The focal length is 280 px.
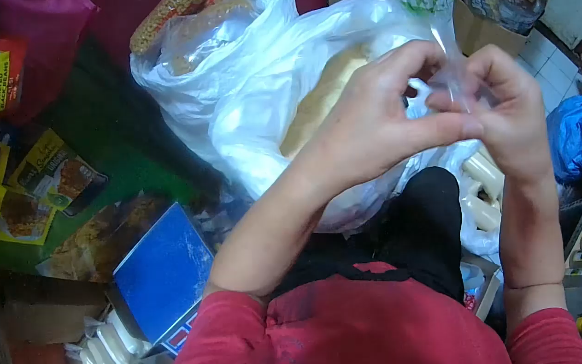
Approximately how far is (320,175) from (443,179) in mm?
494

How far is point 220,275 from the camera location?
28.7 cm

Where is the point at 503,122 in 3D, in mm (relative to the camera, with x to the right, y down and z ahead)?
(140, -41, 148)

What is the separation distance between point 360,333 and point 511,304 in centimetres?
20.3

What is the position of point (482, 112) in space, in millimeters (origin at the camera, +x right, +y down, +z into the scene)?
(127, -48, 156)

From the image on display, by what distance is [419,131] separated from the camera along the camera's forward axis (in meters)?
0.163

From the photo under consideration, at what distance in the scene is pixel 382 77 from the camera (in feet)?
0.537

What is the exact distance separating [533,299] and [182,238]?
2.185 ft

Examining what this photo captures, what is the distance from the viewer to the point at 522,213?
19.0 cm

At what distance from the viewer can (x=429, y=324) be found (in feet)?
0.734

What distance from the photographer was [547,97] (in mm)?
922

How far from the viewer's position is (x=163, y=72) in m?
0.431

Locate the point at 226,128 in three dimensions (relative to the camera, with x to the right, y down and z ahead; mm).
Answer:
(-89, -71, 374)

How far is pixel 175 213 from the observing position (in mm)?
656

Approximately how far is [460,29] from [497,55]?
1159 millimetres

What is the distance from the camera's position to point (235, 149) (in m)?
0.380

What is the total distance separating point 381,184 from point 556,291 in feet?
0.936
